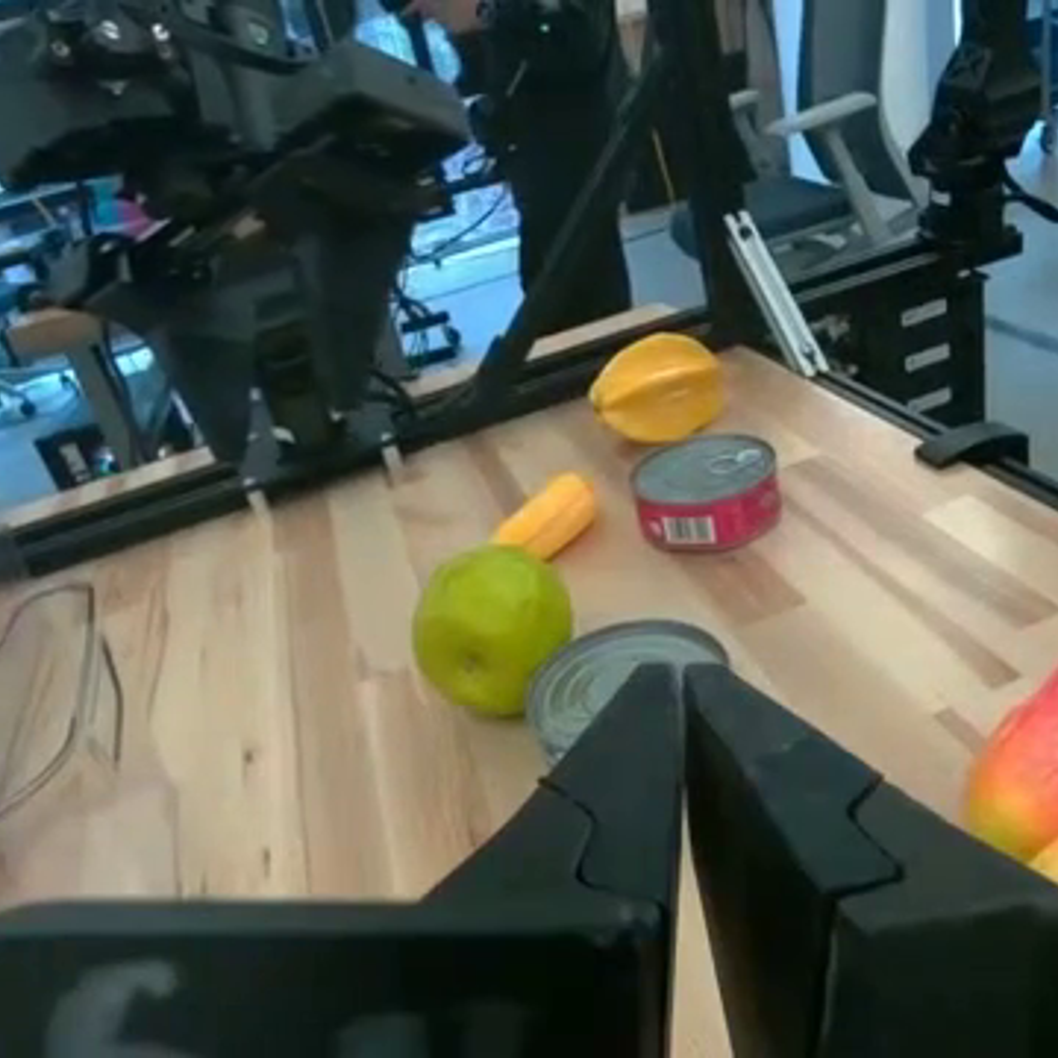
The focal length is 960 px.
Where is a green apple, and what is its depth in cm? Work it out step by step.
Position in the image: (492, 621)
Opposite edges: (444, 691), (534, 557)
Size in the image = sqrt((534 - 444)^2 + (691 - 557)^2) = 161 px
Physical size ≈ 7.3 cm
Distance = focal length * physical size / size in the image = 960 * 7.3 / 161 = 43.5 cm
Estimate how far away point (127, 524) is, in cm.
72.8
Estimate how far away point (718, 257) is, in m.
0.768
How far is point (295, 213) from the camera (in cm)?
30.0
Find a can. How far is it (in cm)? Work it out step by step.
Position in the image: (706, 501)
Opposite edges: (636, 493), (780, 493)
Size in the image = 780 - 636 = 144 px
Physical size ≈ 7.9 cm
Distance = focal length * physical size / size in the image = 960 * 7.9 / 144 = 52.7 cm
